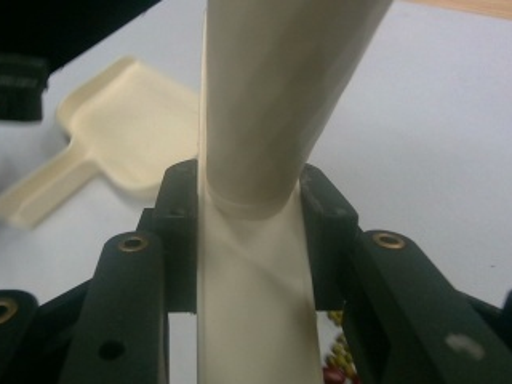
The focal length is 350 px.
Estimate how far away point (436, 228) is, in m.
0.180
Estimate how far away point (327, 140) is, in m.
0.234
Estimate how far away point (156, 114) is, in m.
0.302
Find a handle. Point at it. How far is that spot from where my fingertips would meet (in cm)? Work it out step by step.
Where the fingertips would meet: at (243, 212), depth ≈ 11.2 cm
Handle: at (32, 197), depth ≈ 25.8 cm
Ahead = object depth − fingertip depth = 25.8 − 11.2 = 14.6 cm
Right of the fingertips ≈ -14.5 cm
Down from the fingertips ≈ -0.2 cm
Straight-line distance = √(ahead² + right² + down²) = √(14.6² + (-14.5)² + (-0.2)²) = 20.6 cm
